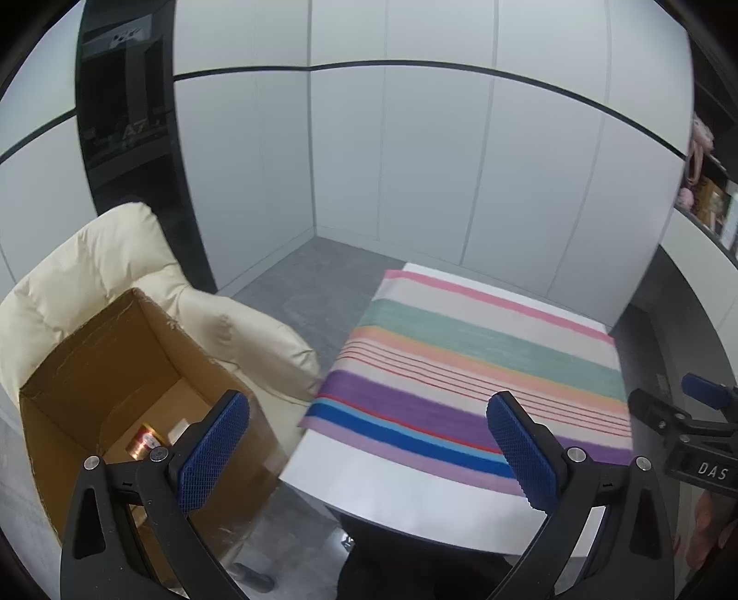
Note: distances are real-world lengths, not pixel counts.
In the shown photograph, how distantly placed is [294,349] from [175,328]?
0.589 feet

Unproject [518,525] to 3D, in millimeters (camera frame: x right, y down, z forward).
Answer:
(198, 281, 253)

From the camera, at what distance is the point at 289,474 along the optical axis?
315 millimetres

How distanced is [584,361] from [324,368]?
817 mm

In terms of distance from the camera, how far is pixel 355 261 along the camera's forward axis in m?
1.516

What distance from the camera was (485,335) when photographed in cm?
50.5

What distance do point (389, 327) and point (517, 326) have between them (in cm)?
26.7

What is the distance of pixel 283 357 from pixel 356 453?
0.571ft

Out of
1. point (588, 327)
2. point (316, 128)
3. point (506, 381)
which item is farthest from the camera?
point (316, 128)

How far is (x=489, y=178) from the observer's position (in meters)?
1.029

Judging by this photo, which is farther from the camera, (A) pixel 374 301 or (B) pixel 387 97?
(B) pixel 387 97

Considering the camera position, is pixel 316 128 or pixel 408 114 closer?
pixel 408 114

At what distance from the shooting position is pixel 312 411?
0.396 meters

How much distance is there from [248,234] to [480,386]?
1.203 meters

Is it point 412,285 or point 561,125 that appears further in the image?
point 561,125

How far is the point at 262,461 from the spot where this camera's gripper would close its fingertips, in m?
0.214

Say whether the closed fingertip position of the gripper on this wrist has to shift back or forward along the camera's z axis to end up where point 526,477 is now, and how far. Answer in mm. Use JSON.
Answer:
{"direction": "back", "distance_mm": 62}

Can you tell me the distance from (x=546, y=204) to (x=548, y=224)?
8.9cm

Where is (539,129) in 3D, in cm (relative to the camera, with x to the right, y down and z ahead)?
(67.3, -71.0, 78.2)

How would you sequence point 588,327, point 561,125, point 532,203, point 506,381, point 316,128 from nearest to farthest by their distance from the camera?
point 506,381
point 588,327
point 561,125
point 532,203
point 316,128

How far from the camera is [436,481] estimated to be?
313mm

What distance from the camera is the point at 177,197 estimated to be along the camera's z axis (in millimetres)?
818

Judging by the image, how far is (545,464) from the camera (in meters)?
0.060

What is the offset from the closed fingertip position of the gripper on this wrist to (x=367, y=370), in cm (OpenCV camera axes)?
(0.1, 5.8, 31.4)

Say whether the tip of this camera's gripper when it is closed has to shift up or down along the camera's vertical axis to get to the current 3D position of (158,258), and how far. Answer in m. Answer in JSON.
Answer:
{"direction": "up", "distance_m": 0.144}

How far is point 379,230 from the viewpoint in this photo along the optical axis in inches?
58.11

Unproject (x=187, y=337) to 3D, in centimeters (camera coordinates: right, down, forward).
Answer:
(-19.0, 2.7, 25.6)
